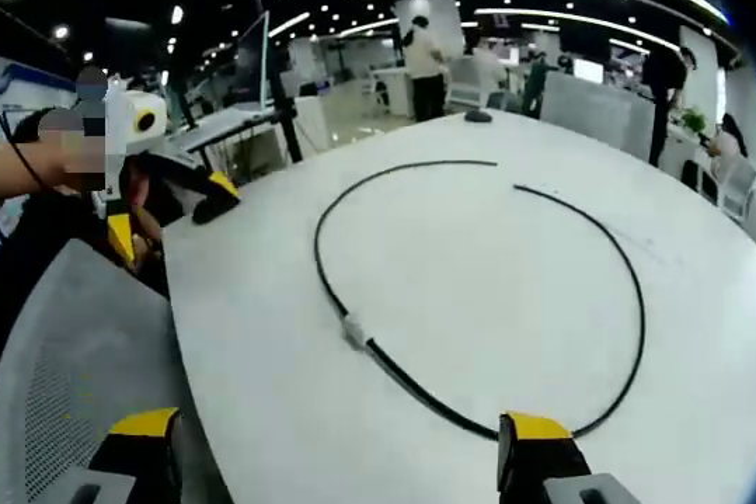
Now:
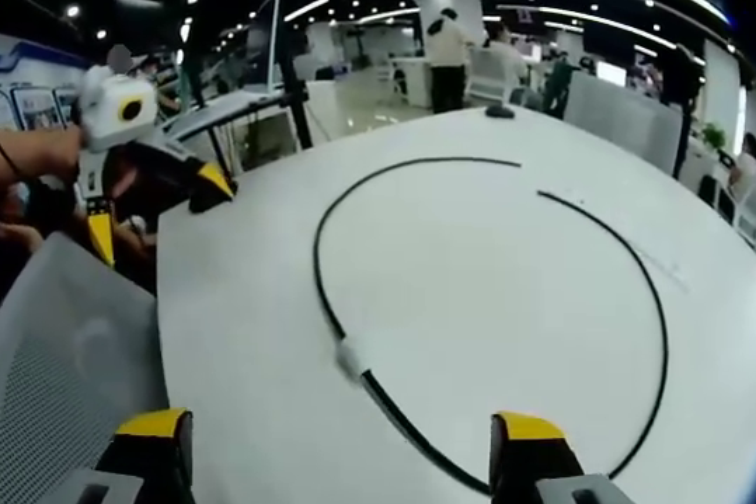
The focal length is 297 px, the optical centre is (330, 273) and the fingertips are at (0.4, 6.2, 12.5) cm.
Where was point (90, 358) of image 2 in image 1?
[110, 357]
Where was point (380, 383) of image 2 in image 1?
[383, 351]
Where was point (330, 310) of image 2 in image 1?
[334, 296]
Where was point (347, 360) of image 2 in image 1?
[351, 334]
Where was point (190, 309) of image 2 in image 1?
[204, 308]
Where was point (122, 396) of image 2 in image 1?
[143, 389]
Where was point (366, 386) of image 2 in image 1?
[371, 353]
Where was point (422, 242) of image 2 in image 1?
[413, 235]
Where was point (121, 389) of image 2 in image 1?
[141, 383]
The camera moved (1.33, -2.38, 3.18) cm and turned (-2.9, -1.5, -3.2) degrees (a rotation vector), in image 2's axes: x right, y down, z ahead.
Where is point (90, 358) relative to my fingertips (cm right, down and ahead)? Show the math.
Match in image 1: (110, 357)
Lens distortion: too large to triangulate
Estimated depth ≈ 20.8 cm
Right of the camera ≈ -23.1 cm
Down from the camera ≈ 8.2 cm
Offset = (right, down, depth) - fingertips = (-23.1, 8.2, 20.8) - (0.4, 6.2, 12.5) = (-23.5, 2.0, 8.3) cm
Would the fingertips close on that exact spot? no
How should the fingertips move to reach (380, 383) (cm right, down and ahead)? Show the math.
Match in image 1: (383, 351)
Lens distortion: too large to triangulate
Estimated depth ≈ 21.3 cm
Right of the camera ≈ 3.8 cm
Down from the camera ≈ 8.4 cm
Offset = (right, down, depth) - fingertips = (3.8, 8.4, 21.3) - (0.4, 6.2, 12.5) = (3.4, 2.2, 8.8) cm
Would the fingertips close on that exact spot? no
